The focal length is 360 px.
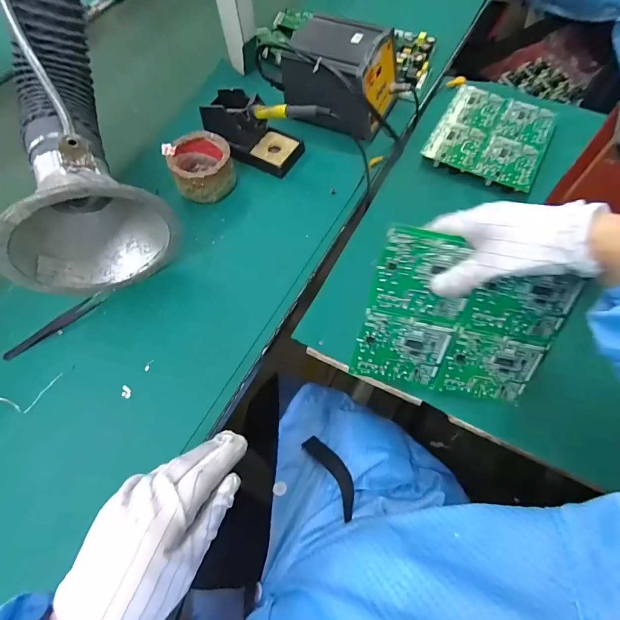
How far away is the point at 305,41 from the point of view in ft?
1.71

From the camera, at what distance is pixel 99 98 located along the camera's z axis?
0.59 meters

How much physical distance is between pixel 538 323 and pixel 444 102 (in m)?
0.46

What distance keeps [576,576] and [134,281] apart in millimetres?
486

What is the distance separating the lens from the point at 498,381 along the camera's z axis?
15.45 inches

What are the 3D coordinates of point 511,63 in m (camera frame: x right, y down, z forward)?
(0.735, -0.897, 1.310)

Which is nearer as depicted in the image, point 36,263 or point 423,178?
point 36,263

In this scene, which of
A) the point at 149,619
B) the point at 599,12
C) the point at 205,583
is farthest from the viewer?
the point at 599,12

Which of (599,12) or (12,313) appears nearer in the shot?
(12,313)

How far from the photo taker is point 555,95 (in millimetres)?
1280

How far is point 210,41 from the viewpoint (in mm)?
766

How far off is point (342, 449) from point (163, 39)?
84.0 cm

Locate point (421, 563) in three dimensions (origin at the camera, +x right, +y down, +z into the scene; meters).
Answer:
(0.074, 0.167, 0.238)

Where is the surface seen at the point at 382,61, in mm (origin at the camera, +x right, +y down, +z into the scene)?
(109, -373, 540)

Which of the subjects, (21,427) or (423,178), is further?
(423,178)

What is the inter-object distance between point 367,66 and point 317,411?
1.677 ft

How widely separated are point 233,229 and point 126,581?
0.40 meters

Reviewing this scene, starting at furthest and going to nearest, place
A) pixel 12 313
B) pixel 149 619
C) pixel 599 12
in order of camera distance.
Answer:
pixel 599 12
pixel 12 313
pixel 149 619

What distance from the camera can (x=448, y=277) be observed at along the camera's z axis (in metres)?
0.33

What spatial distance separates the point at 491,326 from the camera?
0.36 m

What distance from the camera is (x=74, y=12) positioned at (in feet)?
1.36

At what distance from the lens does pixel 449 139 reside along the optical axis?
1.857ft

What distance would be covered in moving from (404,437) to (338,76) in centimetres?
53.9
